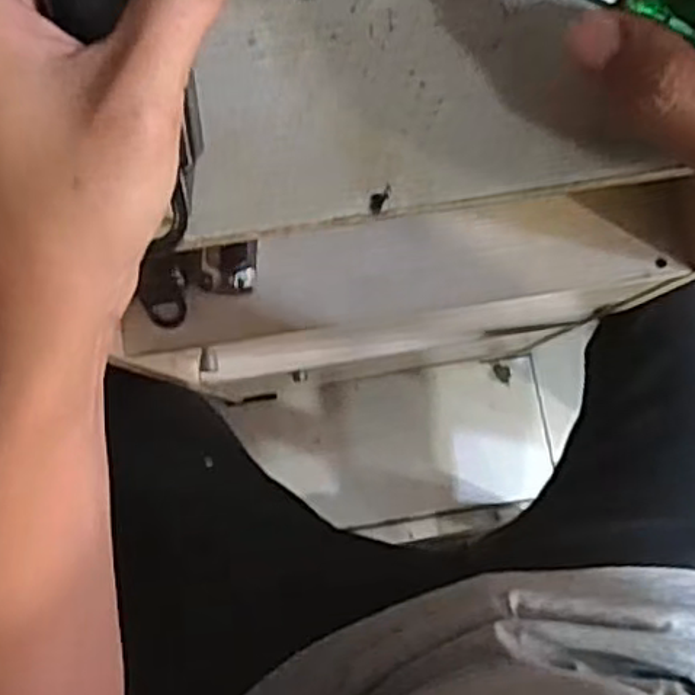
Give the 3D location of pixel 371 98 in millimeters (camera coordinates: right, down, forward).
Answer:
(8, -86, 288)

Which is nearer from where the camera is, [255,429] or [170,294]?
[170,294]

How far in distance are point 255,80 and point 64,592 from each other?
184mm

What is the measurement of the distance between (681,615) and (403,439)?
61.6 centimetres

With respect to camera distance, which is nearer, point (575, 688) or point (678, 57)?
point (678, 57)

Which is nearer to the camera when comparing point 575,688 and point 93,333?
point 93,333

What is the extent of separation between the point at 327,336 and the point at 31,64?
622 mm

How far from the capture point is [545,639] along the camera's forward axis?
52.1 centimetres

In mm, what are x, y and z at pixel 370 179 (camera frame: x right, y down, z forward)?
(7, -57, 285)

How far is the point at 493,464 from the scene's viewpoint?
3.791ft

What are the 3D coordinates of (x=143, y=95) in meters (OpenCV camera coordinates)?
(-0.053, -0.065, 0.214)

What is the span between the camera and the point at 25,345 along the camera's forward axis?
237mm

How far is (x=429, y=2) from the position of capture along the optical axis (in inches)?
11.44

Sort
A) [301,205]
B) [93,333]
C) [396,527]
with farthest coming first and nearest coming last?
[396,527] → [301,205] → [93,333]

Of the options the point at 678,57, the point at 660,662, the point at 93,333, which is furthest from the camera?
the point at 660,662

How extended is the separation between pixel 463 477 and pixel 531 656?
2.104ft

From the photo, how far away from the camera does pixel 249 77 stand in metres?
0.288

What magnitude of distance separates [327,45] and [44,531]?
0.186 meters

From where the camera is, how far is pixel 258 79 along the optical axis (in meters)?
0.288

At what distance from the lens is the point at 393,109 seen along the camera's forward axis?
288mm

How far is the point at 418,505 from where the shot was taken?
114.6 centimetres

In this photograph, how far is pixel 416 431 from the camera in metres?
1.149

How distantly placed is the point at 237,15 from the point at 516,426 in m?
0.938
